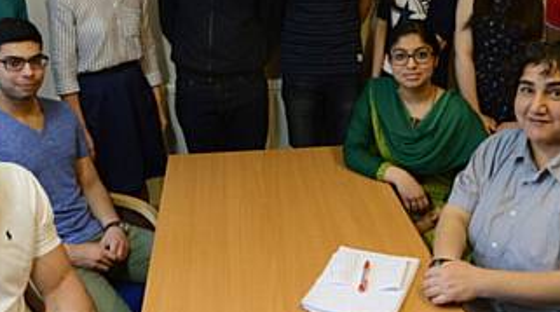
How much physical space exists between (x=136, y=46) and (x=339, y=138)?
0.96 meters

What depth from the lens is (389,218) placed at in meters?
2.00

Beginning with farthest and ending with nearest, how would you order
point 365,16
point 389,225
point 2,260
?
point 365,16, point 389,225, point 2,260

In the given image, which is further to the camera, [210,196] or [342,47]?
[342,47]

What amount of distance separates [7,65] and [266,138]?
1278mm

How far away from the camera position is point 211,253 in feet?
6.00

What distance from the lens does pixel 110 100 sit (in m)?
2.82

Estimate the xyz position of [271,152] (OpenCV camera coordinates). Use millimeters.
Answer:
(-30, -13, 2580)

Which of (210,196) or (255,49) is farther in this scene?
(255,49)

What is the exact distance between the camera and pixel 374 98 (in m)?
2.33

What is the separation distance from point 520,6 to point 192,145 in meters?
1.44

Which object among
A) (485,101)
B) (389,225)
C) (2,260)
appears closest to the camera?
(2,260)

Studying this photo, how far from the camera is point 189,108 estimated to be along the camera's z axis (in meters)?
2.96

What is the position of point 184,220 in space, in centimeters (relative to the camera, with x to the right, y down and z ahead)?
(-27, 18, 202)

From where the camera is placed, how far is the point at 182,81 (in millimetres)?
2958

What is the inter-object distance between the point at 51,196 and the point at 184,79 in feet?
2.93

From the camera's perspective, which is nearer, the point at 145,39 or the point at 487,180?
the point at 487,180

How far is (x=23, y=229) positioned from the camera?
1.65 meters

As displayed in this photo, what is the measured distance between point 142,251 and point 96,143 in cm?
73

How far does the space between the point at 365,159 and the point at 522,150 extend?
64 cm

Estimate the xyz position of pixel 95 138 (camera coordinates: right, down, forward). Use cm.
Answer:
(-74, -7, 288)

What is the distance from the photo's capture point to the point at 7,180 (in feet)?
5.46

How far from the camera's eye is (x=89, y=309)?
1.75 m
